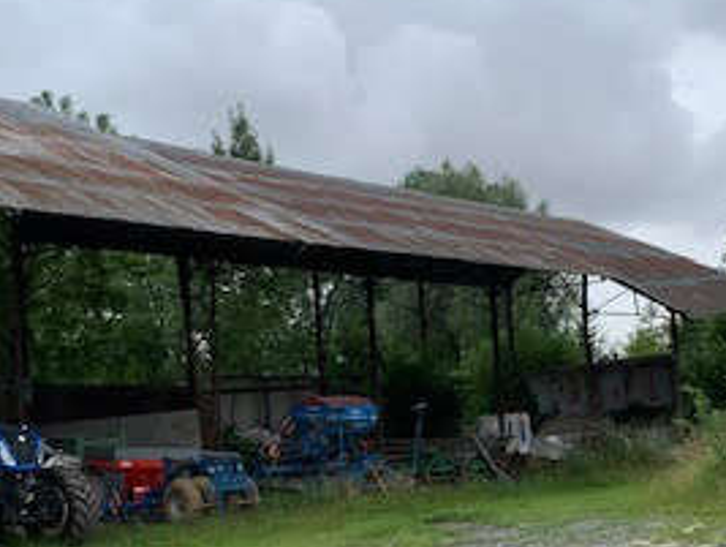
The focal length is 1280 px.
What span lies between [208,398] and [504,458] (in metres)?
5.68

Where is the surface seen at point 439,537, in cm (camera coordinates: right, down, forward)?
(80, 278, 1328)

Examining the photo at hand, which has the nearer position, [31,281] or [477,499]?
[477,499]

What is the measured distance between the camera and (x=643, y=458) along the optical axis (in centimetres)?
2060

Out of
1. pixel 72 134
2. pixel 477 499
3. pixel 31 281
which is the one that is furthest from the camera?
pixel 31 281

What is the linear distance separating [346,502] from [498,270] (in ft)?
29.0

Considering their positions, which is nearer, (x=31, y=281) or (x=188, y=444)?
(x=188, y=444)

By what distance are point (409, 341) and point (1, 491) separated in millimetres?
22829

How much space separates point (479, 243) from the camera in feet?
77.8

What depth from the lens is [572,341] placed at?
31537 mm

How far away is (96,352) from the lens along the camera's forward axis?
2934 cm

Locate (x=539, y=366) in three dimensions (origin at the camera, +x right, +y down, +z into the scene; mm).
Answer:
(4100, 2157, 29501)

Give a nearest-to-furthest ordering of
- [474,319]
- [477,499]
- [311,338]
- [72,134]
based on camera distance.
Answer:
1. [477,499]
2. [72,134]
3. [311,338]
4. [474,319]

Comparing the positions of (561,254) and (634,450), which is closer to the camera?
(634,450)

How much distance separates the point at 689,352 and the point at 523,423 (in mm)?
4626

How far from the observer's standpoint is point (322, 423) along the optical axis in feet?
66.6

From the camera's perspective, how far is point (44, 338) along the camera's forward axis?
2889cm

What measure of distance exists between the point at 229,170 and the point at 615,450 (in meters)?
8.88

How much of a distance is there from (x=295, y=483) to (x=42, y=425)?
17.9ft

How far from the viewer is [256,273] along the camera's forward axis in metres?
34.3

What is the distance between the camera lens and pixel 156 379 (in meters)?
29.6

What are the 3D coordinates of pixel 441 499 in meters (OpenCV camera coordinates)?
(1.12, 3.21, 17.97)

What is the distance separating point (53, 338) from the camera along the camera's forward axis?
28963 millimetres
